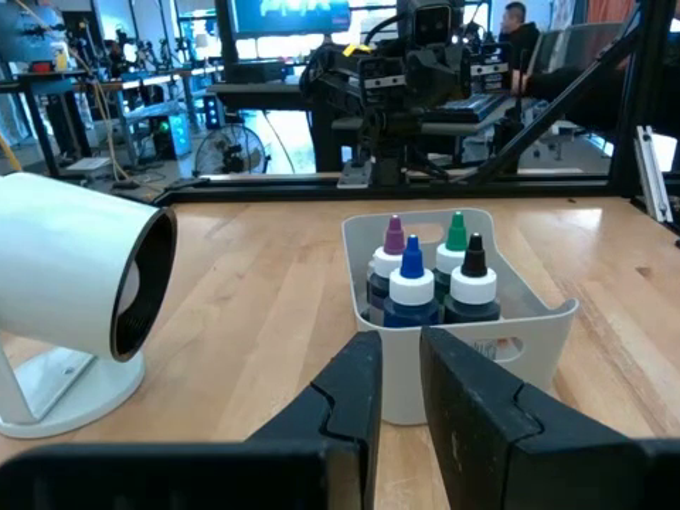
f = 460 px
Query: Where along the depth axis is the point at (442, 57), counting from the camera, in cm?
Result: about 51.3 cm
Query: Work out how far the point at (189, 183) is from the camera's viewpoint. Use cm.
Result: about 82.5 cm
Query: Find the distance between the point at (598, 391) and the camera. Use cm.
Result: about 31.7 cm
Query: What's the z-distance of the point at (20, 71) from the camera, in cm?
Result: about 354.9 cm
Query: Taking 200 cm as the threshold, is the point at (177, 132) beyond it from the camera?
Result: yep
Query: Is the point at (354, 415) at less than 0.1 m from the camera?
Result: yep
